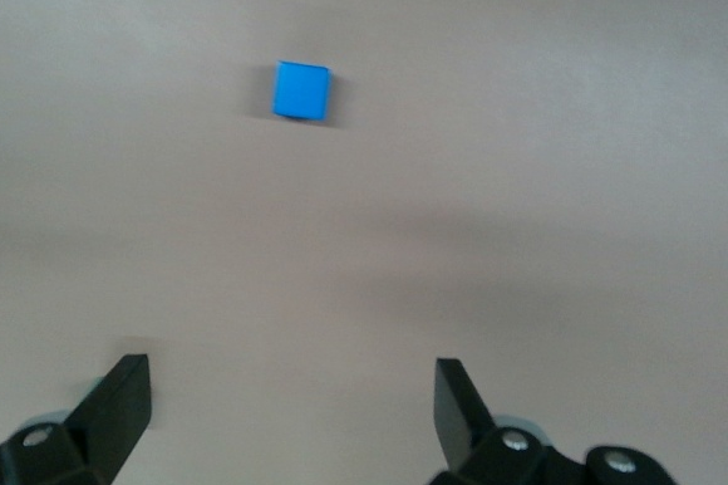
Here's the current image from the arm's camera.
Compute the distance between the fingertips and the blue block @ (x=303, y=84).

33.6 cm

